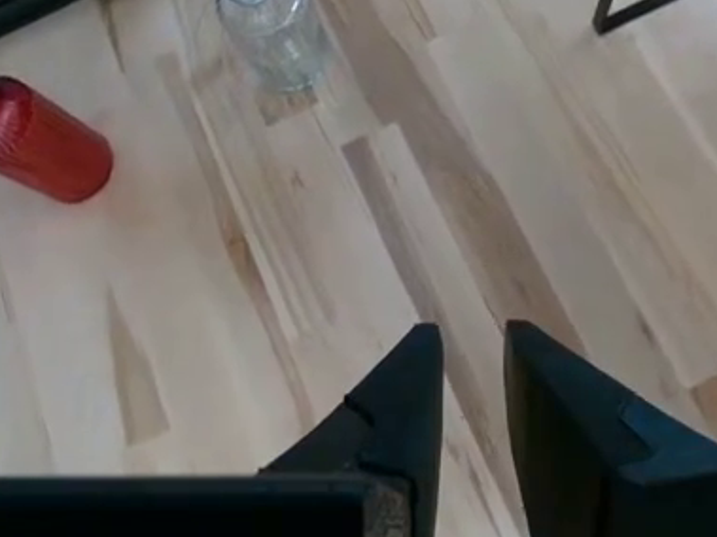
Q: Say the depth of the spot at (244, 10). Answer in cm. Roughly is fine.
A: 38 cm
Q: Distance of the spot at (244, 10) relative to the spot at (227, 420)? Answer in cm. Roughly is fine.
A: 27 cm
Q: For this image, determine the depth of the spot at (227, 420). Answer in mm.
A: 421 mm
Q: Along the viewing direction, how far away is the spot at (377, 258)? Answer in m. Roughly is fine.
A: 0.42 m
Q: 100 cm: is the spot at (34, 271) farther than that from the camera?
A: No
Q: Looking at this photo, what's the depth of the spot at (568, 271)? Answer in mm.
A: 395 mm
